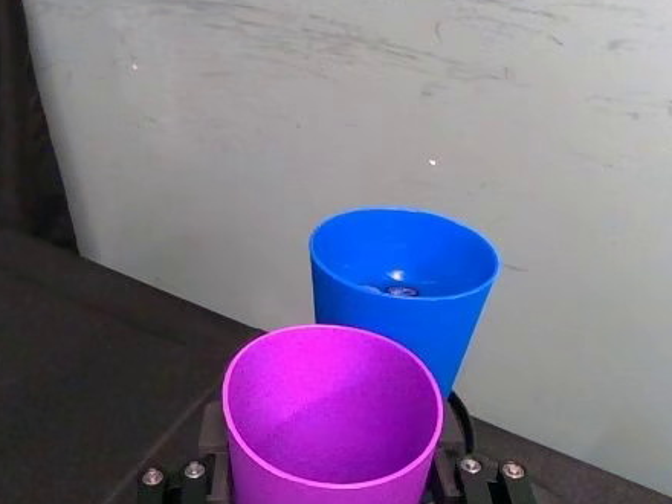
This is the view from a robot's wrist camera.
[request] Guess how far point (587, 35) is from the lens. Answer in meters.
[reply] 0.489
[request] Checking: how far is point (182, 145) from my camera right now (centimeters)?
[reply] 75.8
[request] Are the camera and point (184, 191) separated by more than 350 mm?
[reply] yes
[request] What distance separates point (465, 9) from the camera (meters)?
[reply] 0.522
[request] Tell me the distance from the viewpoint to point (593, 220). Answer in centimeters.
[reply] 55.7
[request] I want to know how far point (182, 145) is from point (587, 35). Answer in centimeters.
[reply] 48.1
